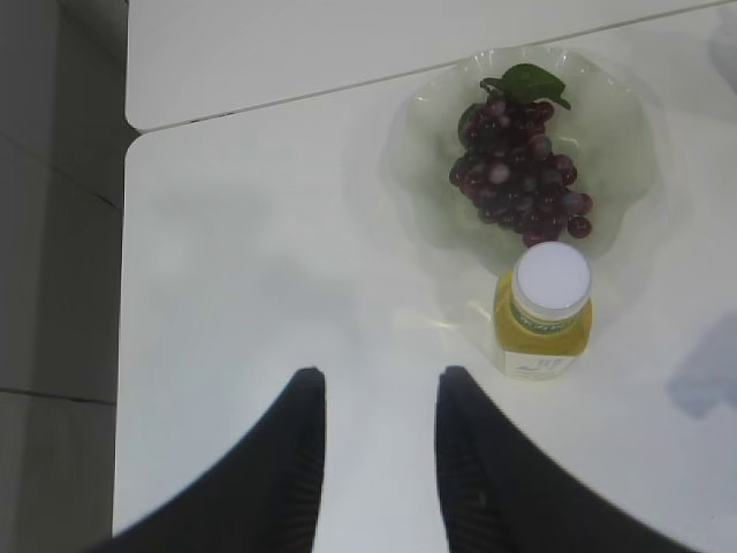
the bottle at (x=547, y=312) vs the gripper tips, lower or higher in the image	higher
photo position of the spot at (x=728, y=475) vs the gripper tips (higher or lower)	lower
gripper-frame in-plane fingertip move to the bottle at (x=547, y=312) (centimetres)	right 9.2; down 6.3
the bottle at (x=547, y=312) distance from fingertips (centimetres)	20.5
